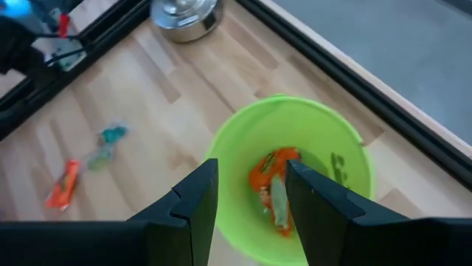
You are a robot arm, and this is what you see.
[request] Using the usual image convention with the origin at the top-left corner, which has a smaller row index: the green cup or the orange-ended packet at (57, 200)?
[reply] The green cup
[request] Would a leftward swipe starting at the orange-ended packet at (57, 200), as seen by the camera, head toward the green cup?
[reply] No
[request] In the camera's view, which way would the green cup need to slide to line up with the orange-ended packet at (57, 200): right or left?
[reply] Left
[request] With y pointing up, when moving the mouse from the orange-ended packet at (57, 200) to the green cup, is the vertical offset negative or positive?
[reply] Positive
